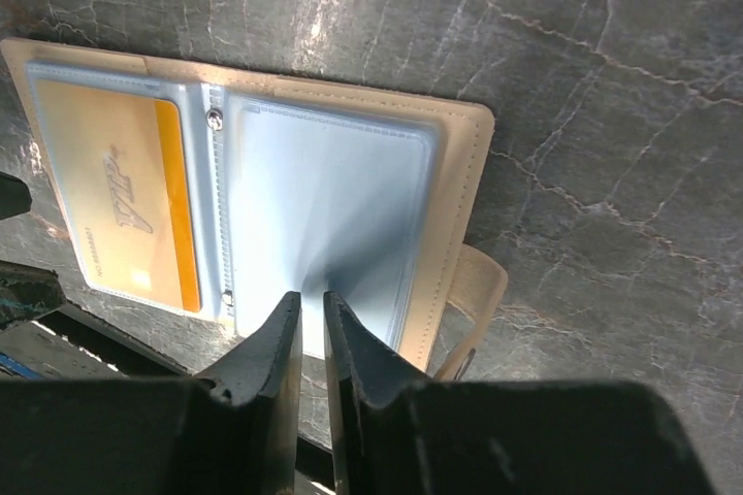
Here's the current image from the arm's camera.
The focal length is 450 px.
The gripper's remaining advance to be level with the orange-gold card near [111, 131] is 4.1 centimeters.
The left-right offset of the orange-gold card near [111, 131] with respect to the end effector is 6.7 centimeters left.
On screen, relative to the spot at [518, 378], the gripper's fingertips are higher.
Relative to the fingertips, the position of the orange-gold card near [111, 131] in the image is higher.
